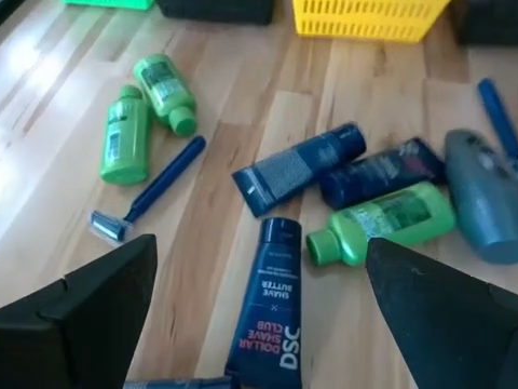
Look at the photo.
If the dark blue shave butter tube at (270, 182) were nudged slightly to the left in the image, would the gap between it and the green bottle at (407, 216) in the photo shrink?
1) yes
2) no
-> 2)
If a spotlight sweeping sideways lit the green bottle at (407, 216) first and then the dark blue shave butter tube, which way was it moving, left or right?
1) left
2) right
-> 1)
